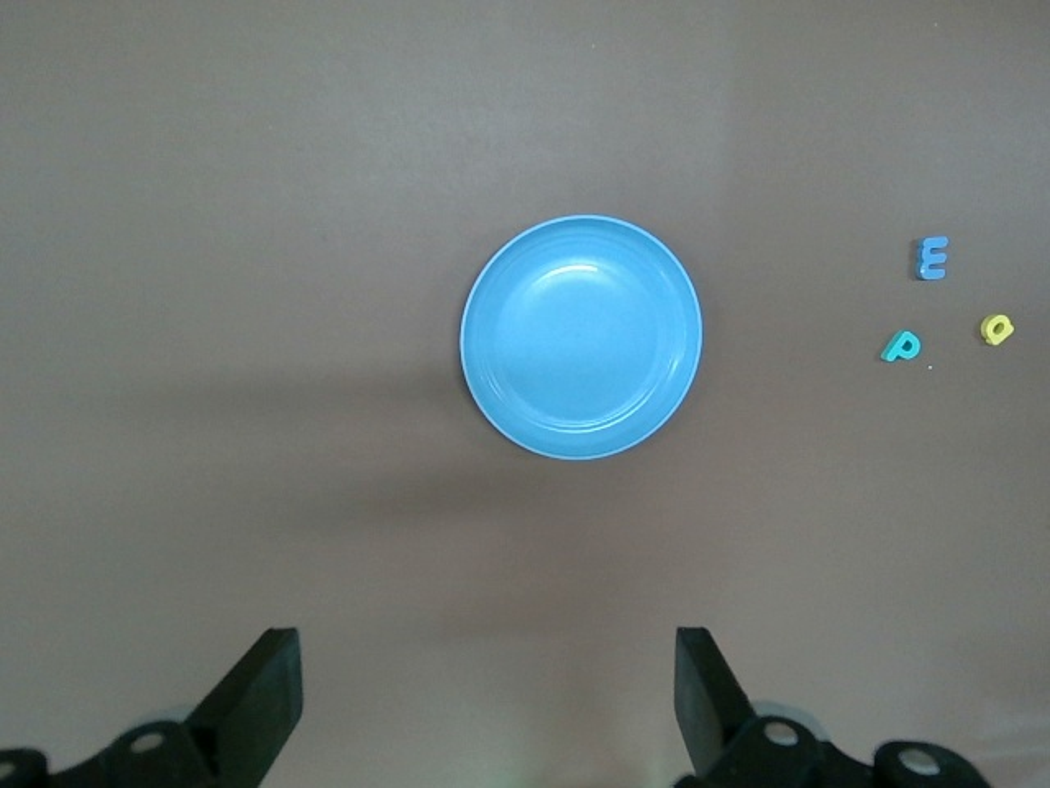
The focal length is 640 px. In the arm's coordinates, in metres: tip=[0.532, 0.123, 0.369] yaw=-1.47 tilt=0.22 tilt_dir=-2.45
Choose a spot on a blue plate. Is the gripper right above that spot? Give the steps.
Blue plate: at (581, 335)
Going straight down, the gripper lands at: (460, 363)
Error right in the image: about 0.101 m
Error up in the image: about 0.014 m
Image right, in the arm's axes = (cos(yaw), sin(yaw)) = (cos(-1.47), sin(-1.47)) = (0.101, -0.995)
Image up, in the arm's axes = (-sin(yaw), cos(yaw)) = (0.995, 0.101)
Move = error right * image right + error up * image up = 0.101 * (0.101, -0.995) + 0.014 * (0.995, 0.101) = (0.024, -0.099) m
Goal = tip + move = (0.532, 0.123) + (0.024, -0.099) = (0.556, 0.024) m
Length of the move = sqrt(0.024^2 + (-0.099)^2) = 0.102 m
Lined up (within 0.02 m)? 0.102 >= 0.02, so no
